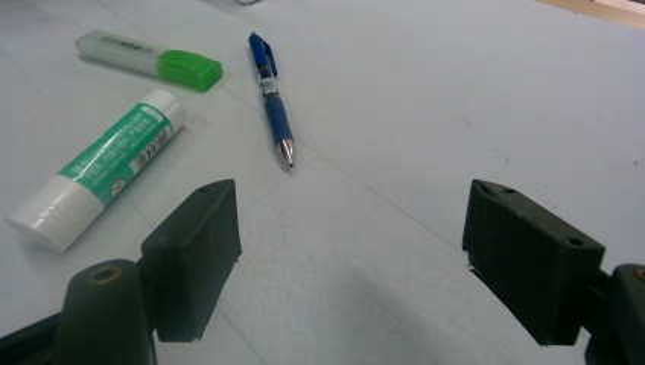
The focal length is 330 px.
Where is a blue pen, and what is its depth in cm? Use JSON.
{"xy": [271, 99], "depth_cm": 20.7}
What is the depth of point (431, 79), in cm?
24.0
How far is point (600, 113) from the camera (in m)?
0.218
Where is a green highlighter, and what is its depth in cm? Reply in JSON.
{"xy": [151, 58], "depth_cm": 23.4}
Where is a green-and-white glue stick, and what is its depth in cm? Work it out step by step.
Location: (102, 166)
Endpoints: (32, 239), (174, 97)
Apparent size = sqrt((174 - 32)^2 + (239 - 97)^2) = 201 px
Physical size: about 9.6 cm
Distance = focal length * physical size / apparent size = 330 * 9.6 / 201 = 15.8 cm
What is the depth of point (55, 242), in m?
0.140
